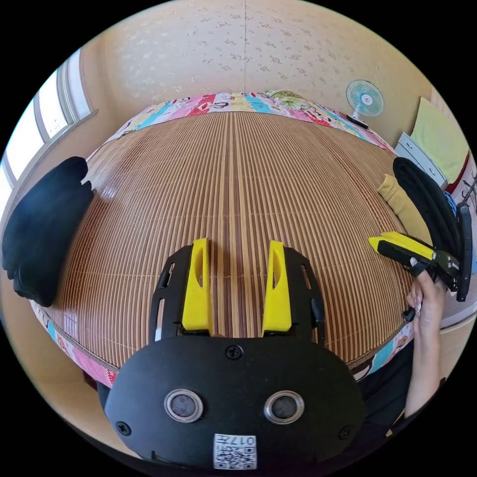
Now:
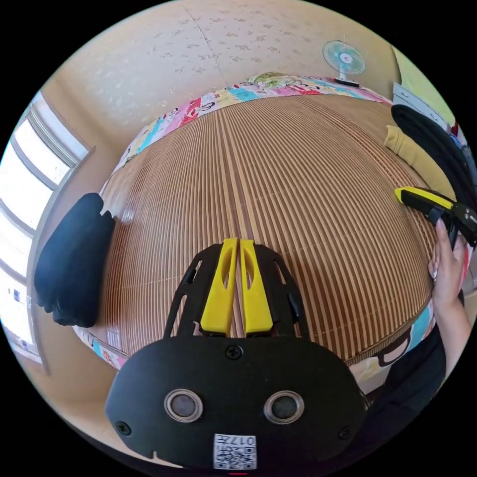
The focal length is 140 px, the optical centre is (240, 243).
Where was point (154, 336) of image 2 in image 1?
[117, 333]
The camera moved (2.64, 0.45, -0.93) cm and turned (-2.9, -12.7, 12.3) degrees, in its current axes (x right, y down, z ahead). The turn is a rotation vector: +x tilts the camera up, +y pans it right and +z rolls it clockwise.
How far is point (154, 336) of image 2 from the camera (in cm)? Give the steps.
Match in image 1: (117, 333)
Lens distortion: too large to triangulate
Depth ≈ 15.8 cm
